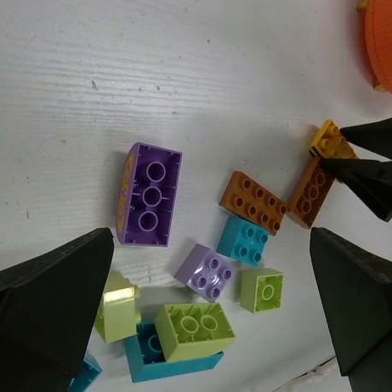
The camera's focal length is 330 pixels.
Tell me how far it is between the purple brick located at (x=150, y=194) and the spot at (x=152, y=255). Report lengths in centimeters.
Estimated: 4.9 centimeters.
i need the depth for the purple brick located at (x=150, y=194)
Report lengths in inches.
8.7 inches, roughly.
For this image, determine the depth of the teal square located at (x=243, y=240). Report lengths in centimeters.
About 26.1 centimeters from the camera.
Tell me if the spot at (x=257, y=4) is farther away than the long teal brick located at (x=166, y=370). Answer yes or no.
yes
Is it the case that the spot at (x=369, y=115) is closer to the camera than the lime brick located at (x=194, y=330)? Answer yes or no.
no
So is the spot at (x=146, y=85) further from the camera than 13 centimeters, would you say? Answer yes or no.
yes
